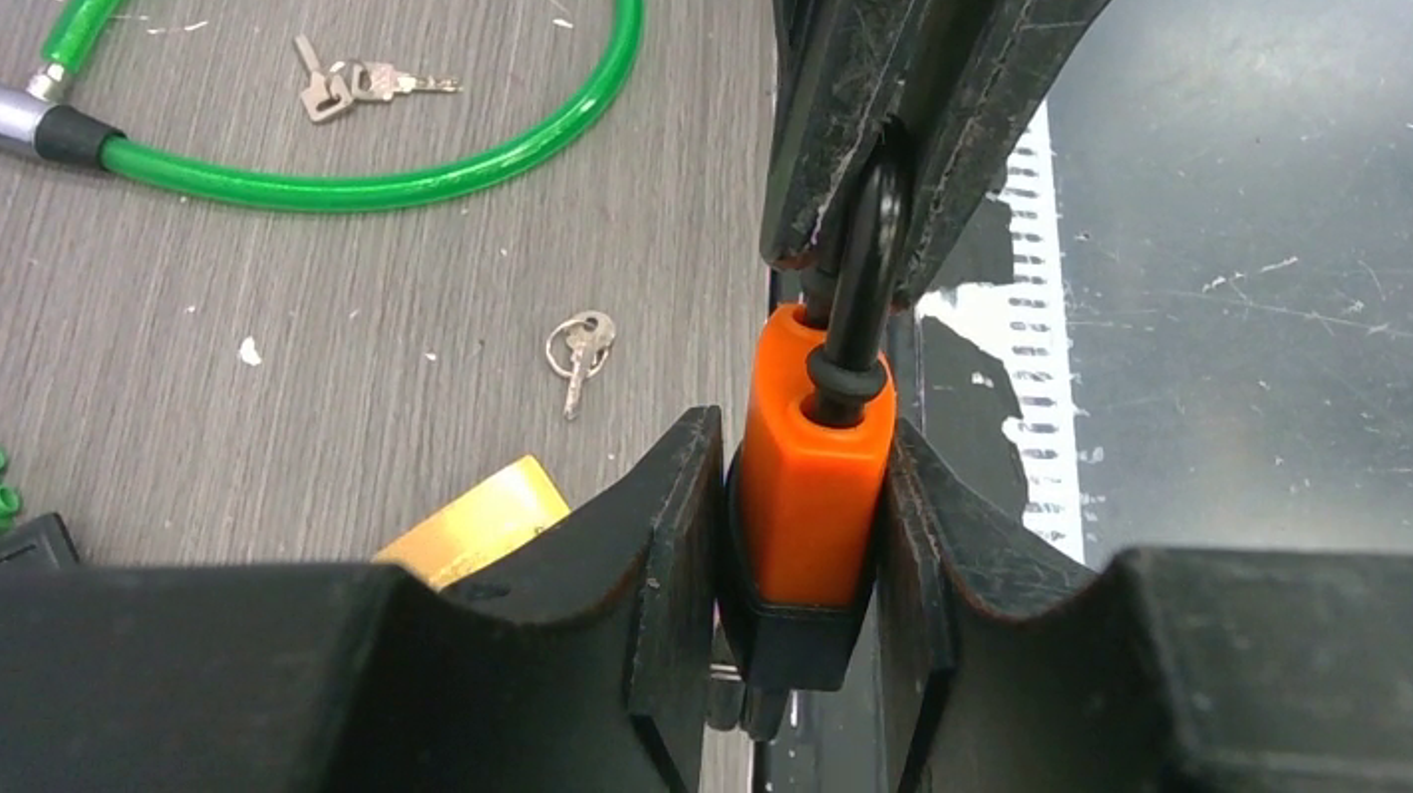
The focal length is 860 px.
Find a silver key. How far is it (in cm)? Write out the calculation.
Pixel: (382, 82)
Edge pixels: (350, 82), (458, 82)
Span in the image = 458 − 350 = 108 px
Actual span ≈ 4.2 cm
Distance from the camera = focal length × actual span / span in the image = 860 × 4.2 / 108 = 33.4 cm
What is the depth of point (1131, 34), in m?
0.434
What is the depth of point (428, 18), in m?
0.366
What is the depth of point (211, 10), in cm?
34.8
